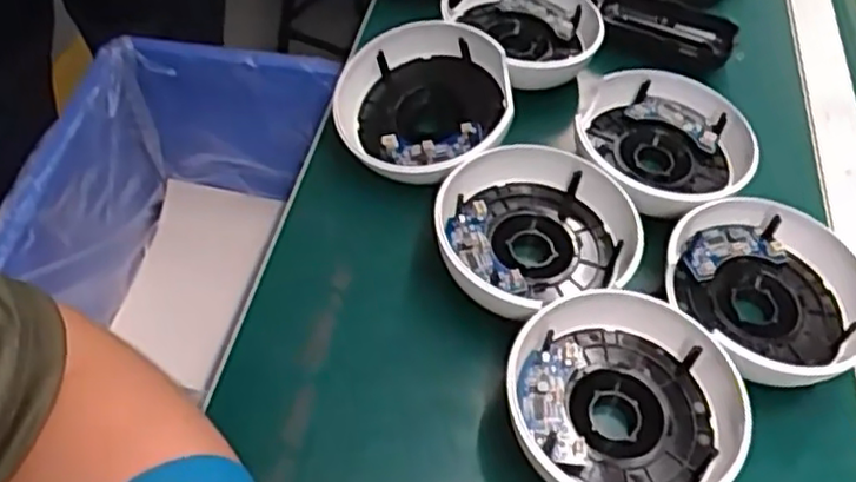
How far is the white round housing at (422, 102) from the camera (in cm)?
52.2
